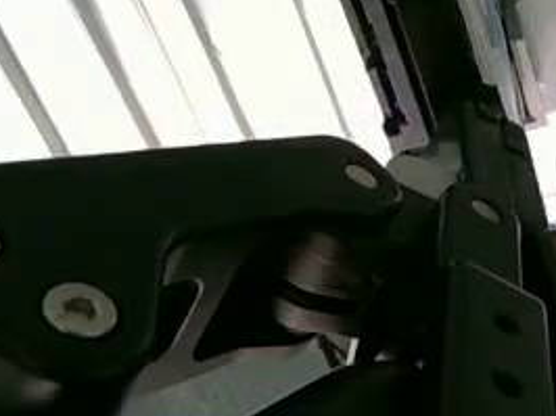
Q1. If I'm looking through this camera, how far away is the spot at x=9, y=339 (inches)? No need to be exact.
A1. 3

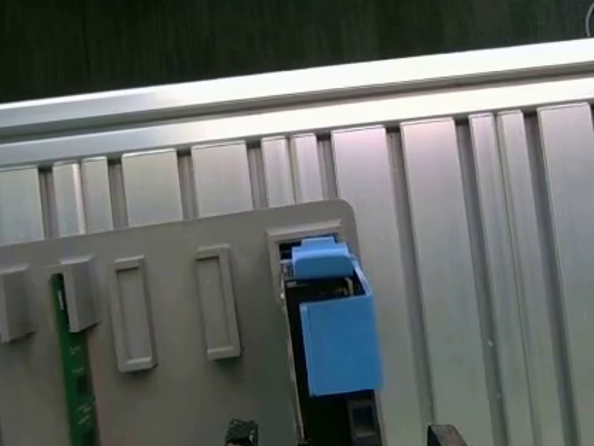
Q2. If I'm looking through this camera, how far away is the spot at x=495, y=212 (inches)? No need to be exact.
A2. 12

